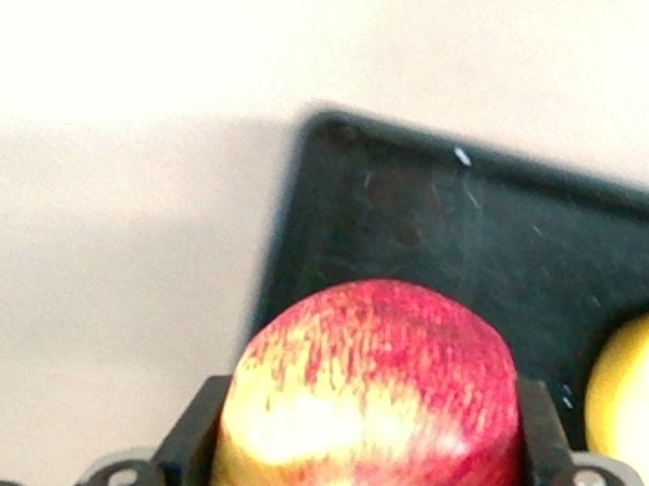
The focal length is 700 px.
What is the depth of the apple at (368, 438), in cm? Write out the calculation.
Real span ≈ 5.7 cm
Opposite edges: (219, 438), (521, 438)
Span in the image = 521 - 219 = 302 px
Depth = focal length × real span / span in the image = 700 × 5.7 / 302 = 13.2 cm
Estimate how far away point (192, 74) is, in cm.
35.7
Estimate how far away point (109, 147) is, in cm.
35.9
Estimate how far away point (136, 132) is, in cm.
35.9
